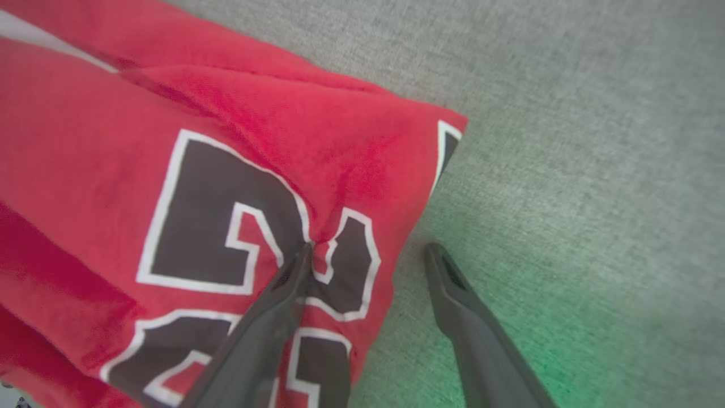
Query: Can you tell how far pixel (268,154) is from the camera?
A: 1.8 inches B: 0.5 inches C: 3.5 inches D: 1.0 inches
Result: C: 3.5 inches
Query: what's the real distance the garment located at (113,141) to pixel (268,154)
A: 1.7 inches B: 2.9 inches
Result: A: 1.7 inches
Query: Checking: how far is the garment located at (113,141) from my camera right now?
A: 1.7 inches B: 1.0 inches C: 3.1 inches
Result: C: 3.1 inches
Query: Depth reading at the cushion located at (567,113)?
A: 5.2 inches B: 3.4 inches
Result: B: 3.4 inches
